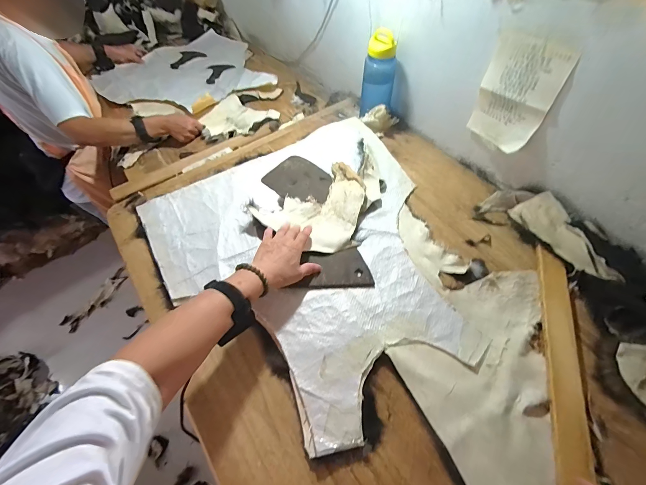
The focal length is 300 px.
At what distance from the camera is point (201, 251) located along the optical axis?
0.612 meters

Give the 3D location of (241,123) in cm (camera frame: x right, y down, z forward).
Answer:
(-26.0, -38.1, 95.5)

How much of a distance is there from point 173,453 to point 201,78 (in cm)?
152.2

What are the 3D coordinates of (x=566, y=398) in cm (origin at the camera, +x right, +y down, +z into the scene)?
(35.5, 22.6, 43.7)

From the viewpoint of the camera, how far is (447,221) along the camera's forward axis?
25.75 inches

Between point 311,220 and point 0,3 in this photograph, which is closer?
point 311,220

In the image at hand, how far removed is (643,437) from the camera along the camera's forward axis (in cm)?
42.3

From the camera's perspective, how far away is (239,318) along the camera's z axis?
0.433 metres

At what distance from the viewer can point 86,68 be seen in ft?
4.019

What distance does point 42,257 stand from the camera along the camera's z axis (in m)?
1.928

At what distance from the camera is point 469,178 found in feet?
2.389

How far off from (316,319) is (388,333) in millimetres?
125

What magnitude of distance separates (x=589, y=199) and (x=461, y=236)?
0.233 metres

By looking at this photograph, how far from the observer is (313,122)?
88.4 centimetres

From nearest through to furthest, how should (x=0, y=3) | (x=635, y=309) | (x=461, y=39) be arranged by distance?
(x=635, y=309) → (x=461, y=39) → (x=0, y=3)

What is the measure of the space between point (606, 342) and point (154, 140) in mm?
1165

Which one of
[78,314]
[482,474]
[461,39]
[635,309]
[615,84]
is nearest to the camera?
[482,474]

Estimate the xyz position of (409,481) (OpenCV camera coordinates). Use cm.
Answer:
(11.8, 32.6, 40.8)

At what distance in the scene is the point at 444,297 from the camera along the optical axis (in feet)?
1.789

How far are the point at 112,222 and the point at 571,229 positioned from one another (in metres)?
0.956

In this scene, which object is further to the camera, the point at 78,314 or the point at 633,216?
the point at 78,314

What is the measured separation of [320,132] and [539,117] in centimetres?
48.6

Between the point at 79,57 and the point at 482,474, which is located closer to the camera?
the point at 482,474
